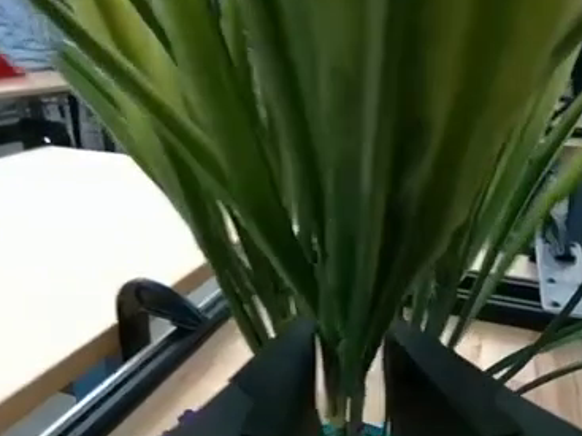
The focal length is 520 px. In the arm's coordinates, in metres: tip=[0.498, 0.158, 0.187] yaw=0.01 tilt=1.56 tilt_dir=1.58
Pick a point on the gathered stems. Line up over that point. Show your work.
Gathered stems: at (346, 346)
Where the gripper would land: below the picture
Gap right in the picture ≈ -0.003 m
Gap up in the picture ≈ -0.011 m (measured parallel to the ground, though from here the point appears above the landing spot)
Picture right, in the arm's axes = (cos(yaw), sin(yaw)) = (cos(0.01), sin(0.01)) = (1.000, 0.010)
Picture up, in the arm's axes = (-sin(yaw), cos(yaw)) = (-0.010, 1.000)
Move = gap right · picture right + gap up · picture up = -0.003 · (1.000, 0.010) + (-0.011) · (-0.010, 1.000) = (-0.003, -0.011) m
Target = tip + move = (0.498, 0.158) + (-0.003, -0.011) = (0.495, 0.147) m
Length of the move = √((-0.003)² + (-0.011)²) = 0.011 m
Lined up before the move (within 0.02 m)? 0.011 < 0.02, so yes
